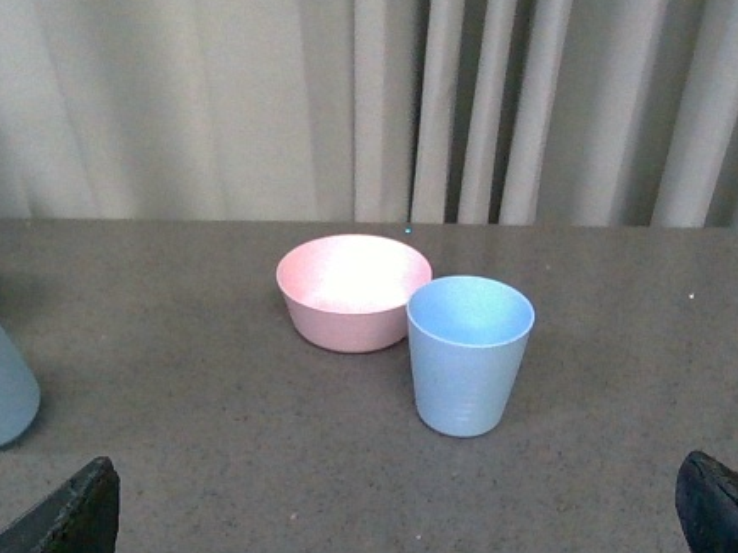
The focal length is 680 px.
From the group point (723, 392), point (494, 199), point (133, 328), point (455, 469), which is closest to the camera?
point (455, 469)

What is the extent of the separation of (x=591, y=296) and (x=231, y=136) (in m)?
0.368

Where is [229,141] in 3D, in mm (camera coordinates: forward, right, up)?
(669, -137, 132)

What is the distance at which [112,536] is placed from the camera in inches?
3.68

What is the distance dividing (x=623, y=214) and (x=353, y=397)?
411mm

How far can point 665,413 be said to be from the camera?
17.80 inches

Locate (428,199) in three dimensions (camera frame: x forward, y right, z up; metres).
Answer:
(0.684, 0.059, 0.076)

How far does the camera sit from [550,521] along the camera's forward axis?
14.58 inches

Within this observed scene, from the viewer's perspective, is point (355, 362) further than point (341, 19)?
No

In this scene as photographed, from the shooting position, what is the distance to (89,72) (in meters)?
0.642

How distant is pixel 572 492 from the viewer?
15.32 inches

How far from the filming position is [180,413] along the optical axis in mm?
444

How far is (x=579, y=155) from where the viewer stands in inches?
26.81

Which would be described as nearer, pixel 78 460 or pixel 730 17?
pixel 78 460

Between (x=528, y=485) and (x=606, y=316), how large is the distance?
208 millimetres

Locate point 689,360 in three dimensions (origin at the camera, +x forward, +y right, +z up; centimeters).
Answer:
(50.4, 23.7, -6.3)

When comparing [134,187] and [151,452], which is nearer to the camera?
[151,452]

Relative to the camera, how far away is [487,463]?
40.8 centimetres

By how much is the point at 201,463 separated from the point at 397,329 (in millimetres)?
176

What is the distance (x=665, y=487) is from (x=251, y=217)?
47.2cm

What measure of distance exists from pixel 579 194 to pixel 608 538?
0.419 meters

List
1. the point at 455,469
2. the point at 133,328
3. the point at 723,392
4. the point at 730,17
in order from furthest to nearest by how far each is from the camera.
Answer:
the point at 730,17
the point at 133,328
the point at 723,392
the point at 455,469

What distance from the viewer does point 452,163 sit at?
2.241 ft
